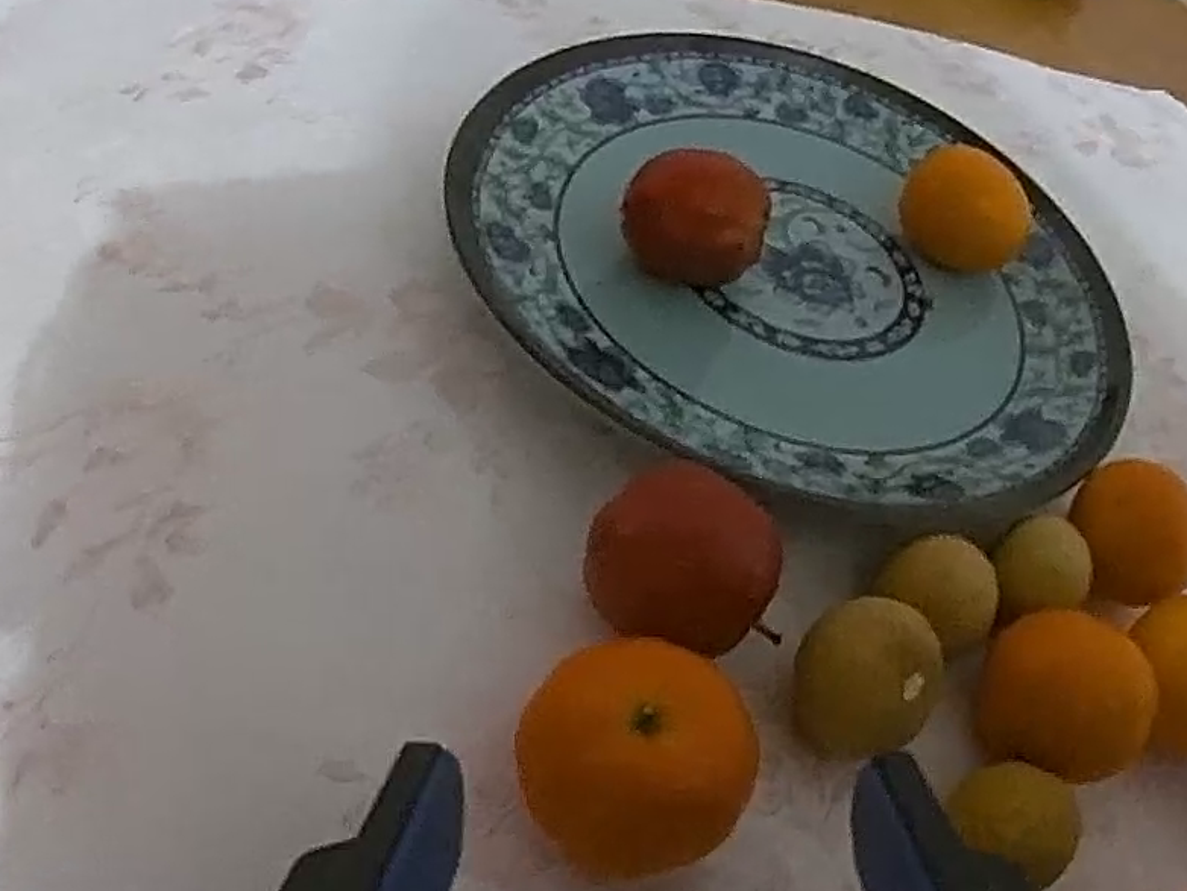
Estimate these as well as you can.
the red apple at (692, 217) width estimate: 3.2 cm
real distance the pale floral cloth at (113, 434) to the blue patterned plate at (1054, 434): 20.4 cm
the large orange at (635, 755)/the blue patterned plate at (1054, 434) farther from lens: the blue patterned plate
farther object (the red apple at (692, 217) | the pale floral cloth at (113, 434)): the red apple
